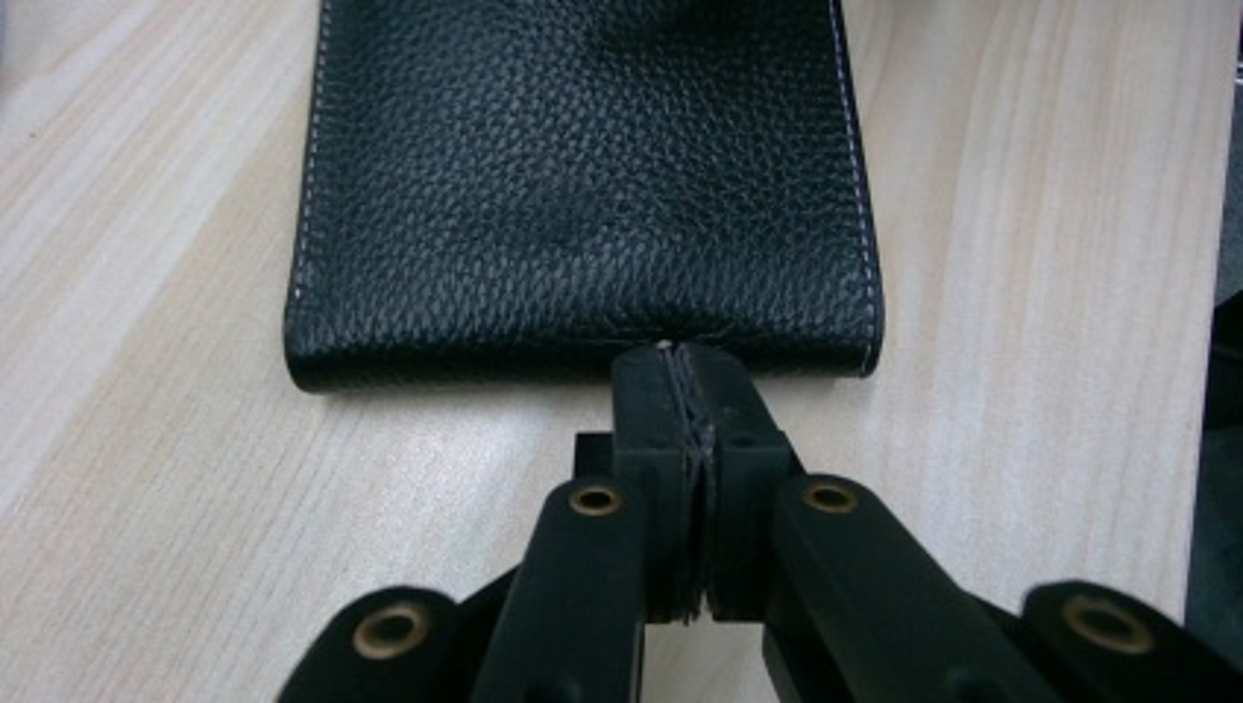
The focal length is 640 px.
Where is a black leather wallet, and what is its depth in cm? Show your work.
Location: (584, 183)
Opposite edges: (303, 194), (866, 194)
Size in pixels = 866 - 303 = 563 px
Actual size ≈ 10.2 cm
Distance = focal length × actual size / size in pixels = 640 × 10.2 / 563 = 11.6 cm
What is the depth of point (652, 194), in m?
0.117
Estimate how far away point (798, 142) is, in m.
0.119
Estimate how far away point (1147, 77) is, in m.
0.148
